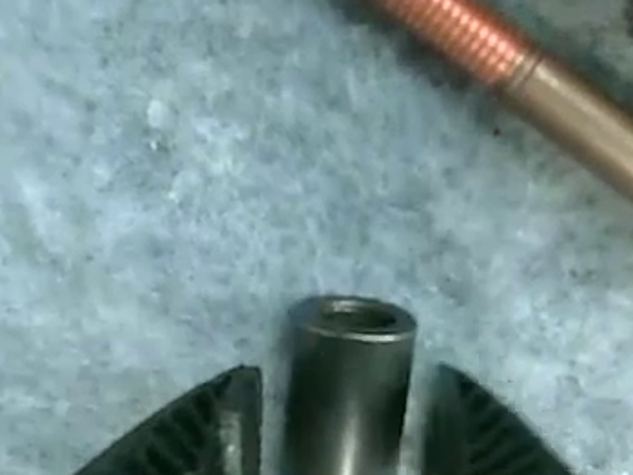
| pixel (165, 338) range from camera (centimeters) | 12.5 |
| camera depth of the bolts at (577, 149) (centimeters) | 11.0 |
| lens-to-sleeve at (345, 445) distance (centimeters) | 11.2 |
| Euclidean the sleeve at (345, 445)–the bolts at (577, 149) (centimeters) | 5.1 |
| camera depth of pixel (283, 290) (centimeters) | 12.3 |
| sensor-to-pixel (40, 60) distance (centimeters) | 11.5 |
